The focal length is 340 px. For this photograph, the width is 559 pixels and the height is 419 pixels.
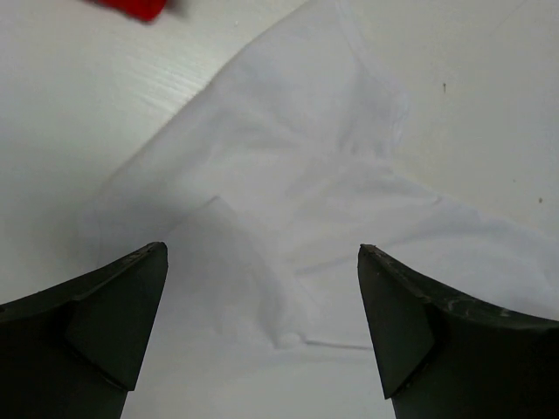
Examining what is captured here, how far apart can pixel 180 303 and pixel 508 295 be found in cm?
40.2

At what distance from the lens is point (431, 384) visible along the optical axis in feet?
0.261

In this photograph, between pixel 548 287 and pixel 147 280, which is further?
pixel 548 287

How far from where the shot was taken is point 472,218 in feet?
1.274

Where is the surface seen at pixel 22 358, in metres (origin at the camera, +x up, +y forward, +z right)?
(-0.028, 0.066, -0.049)

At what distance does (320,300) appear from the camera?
0.351 meters

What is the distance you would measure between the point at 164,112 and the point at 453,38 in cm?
28.8

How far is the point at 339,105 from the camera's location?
31.6cm

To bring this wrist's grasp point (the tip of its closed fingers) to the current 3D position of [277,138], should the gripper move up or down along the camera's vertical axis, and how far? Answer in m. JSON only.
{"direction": "up", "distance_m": 0.083}

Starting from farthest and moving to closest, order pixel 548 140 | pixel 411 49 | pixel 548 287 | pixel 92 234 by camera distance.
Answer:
pixel 548 287
pixel 548 140
pixel 411 49
pixel 92 234

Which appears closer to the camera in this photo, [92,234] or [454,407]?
[454,407]

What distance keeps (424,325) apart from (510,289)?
0.440m

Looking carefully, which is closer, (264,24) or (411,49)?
(264,24)

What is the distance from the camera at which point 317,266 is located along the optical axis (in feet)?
1.124

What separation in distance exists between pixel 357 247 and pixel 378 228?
30 millimetres

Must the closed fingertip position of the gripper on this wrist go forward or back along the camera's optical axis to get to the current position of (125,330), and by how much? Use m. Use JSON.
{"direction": "back", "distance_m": 0.039}

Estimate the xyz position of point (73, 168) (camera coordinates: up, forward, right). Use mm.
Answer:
(34, 265, -155)

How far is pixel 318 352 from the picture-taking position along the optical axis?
14.29 inches

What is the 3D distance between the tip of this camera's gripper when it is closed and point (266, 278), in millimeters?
186

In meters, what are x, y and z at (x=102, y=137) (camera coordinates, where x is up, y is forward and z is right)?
(0.059, 0.266, -0.133)

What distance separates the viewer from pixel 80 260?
27.9 cm

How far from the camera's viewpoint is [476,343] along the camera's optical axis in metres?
0.062

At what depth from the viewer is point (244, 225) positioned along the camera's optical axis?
31.3 centimetres

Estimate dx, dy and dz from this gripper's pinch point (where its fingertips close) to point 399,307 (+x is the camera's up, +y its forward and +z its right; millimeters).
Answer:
(-11, -50, 42)

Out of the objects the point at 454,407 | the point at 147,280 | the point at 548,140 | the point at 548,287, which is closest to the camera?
the point at 454,407

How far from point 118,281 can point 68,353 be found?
0.027 meters

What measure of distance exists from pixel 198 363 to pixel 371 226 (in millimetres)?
217
